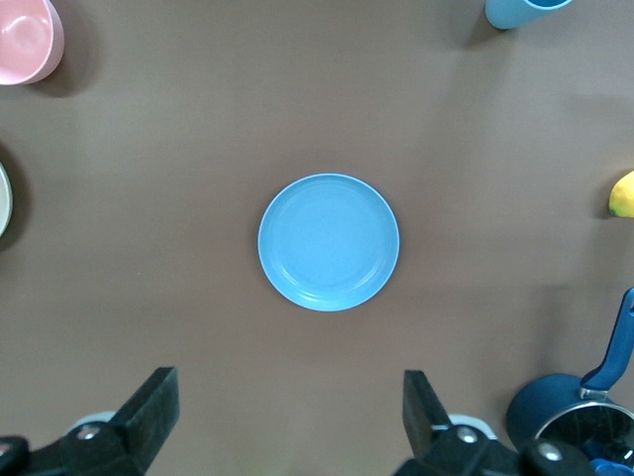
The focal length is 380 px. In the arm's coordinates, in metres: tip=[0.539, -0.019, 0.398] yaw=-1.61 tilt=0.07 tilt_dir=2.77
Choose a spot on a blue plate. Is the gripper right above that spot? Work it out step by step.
Blue plate: at (329, 228)
Spot straight below the gripper: (315, 230)
Offset right in the picture ≈ 0.020 m
Offset up in the picture ≈ 0.003 m
Picture right, in the arm's axes = (cos(yaw), sin(yaw)) = (cos(-1.61), sin(-1.61)) = (-0.039, -0.999)
Picture up, in the arm's axes = (-sin(yaw), cos(yaw)) = (0.999, -0.039)
Move = offset right · picture right + offset up · picture up = 0.020 · (-0.039, -0.999) + 0.003 · (0.999, -0.039) = (0.002, -0.020) m
Target = tip + move = (0.539, -0.019) + (0.002, -0.020) = (0.541, -0.039) m
Length of the move = √(0.002² + (-0.020)²) = 0.02010 m
Lined up (within 0.02 m)? 0.02010 ≥ 0.02, so no
